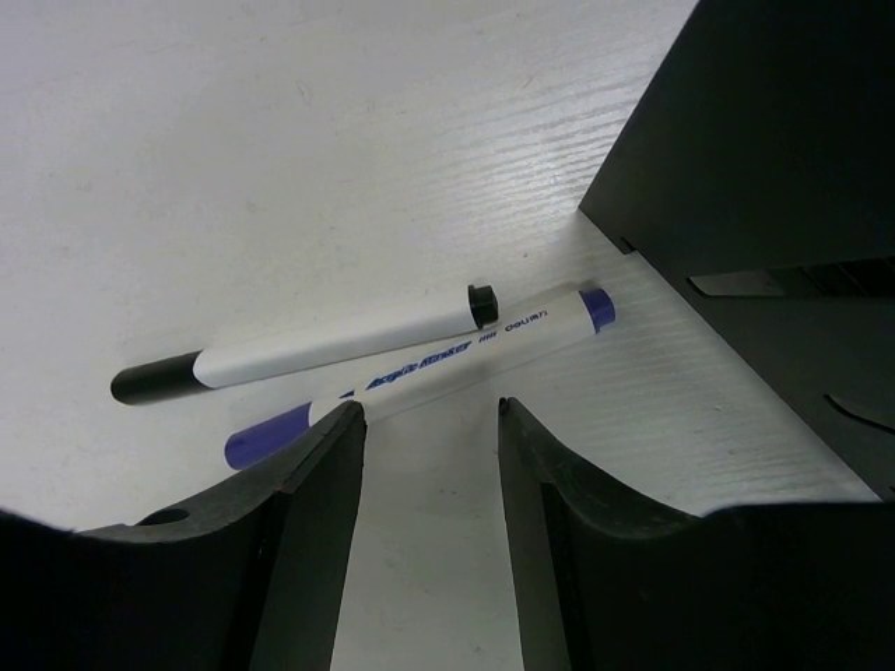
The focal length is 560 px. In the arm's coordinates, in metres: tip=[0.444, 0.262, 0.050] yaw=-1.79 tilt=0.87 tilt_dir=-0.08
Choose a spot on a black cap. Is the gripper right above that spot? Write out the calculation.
Black cap: pixel (483, 301)
Spot straight below the gripper: (439, 404)
Gap right in the image ≈ 0.013 m
Gap up in the image ≈ 0.030 m
Image right, in the arm's axes = (cos(yaw), sin(yaw)) = (cos(-1.79), sin(-1.79)) = (-0.217, -0.976)
Image up, in the arm's axes = (-sin(yaw), cos(yaw)) = (0.976, -0.217)
Move = gap right × image right + gap up × image up = 0.013 × (-0.217, -0.976) + 0.030 × (0.976, -0.217) = (0.026, -0.019) m
New position = tip + move = (0.444, 0.262) + (0.026, -0.019) = (0.470, 0.243) m
Distance to move = √(0.026² + (-0.019)²) = 0.032 m
Lined up (within 0.02 m)? 0.032 ≥ 0.02, so no
